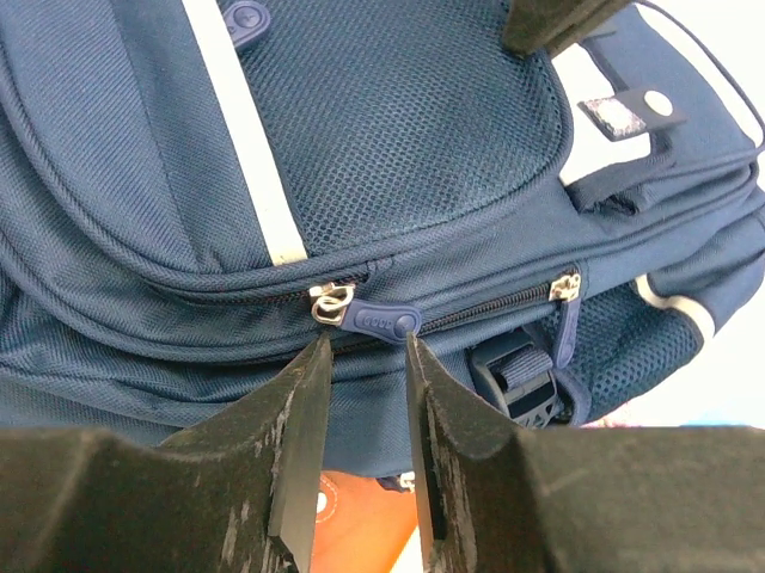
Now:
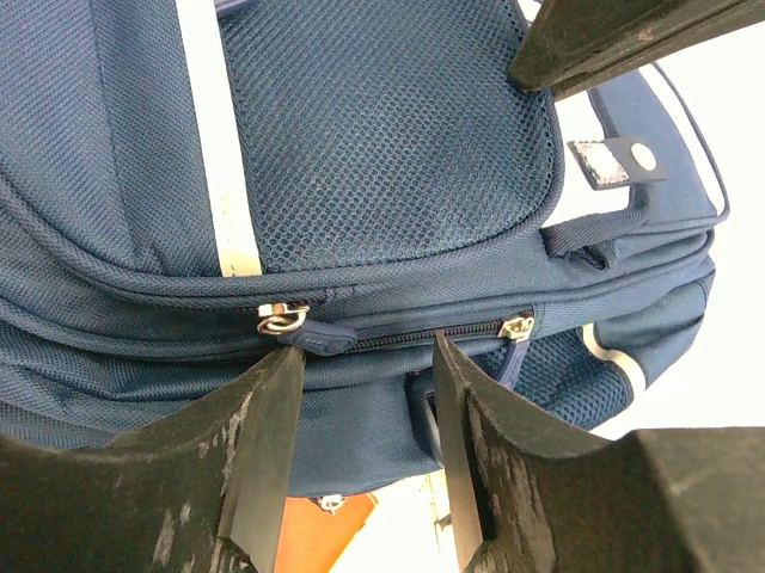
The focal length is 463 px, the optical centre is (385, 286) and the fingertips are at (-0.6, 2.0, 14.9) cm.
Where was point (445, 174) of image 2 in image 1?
[459, 144]
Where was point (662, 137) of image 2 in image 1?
[679, 81]
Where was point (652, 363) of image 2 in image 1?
[717, 302]
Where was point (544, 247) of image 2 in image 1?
[572, 203]
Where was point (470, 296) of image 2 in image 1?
[513, 262]
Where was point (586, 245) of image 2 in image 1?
[612, 194]
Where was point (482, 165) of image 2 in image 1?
[492, 129]
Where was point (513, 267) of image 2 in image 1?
[545, 227]
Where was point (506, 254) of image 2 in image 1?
[534, 214]
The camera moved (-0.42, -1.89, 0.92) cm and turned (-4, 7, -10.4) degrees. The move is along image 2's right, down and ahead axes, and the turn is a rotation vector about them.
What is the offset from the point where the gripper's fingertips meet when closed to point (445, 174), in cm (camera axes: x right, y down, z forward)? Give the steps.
Match in image 1: (459, 144)
Lens distortion: small
Without the rotation = (459, 144) rotated by (4, -7, 10.4) degrees = (431, 121)
Disparity in y = 121 - 174 = -53 px
Pixels from centre = 121 - 286 = -165 px
Depth = (focal length * move down - pixels from centre * move ahead) / disparity = (463 * (-1.89) - (-165) * 0.92) / (-53) = (-875.07 - (-151.8)) / (-53) = -723.27 / (-53) = 13.6 cm
Right of the camera = (x - centre x) * depth / focal length = (445 - 385) * 13.6 / 463 = 1.8 cm
Down from the camera = (y - centre y) * depth / focal length = (174 - 286) * 13.6 / 463 = -3.3 cm
From the fingertips = (right, down, depth) - fingertips = (1.8, -3.3, 13.6) - (-0.6, 2.0, 14.9) = (2.4, -5.3, -1.3) cm
Would closing now pinch that exact spot? no
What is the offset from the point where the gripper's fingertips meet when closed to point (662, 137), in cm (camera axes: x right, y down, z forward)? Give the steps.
Match in image 1: (679, 81)
Lens distortion: small
Without the rotation = (679, 81) rotated by (4, -7, 10.4) degrees = (645, 107)
Disparity in y = 107 - 137 = -30 px
Pixels from centre = 107 - 286 = -179 px
Depth = (focal length * move down - pixels from centre * move ahead) / disparity = (463 * (-1.89) - (-179) * 0.92) / (-30) = (-875.07 - (-164.68)) / (-30) = -710.39 / (-30) = 23.7 cm
Right of the camera ≈ 14.5 cm
Down from the camera ≈ -7.8 cm
From the fingertips = (right, down, depth) - fingertips = (14.5, -7.8, 23.7) - (-0.6, 2.0, 14.9) = (15.1, -9.8, 8.8) cm
Would closing now pinch that exact spot? no
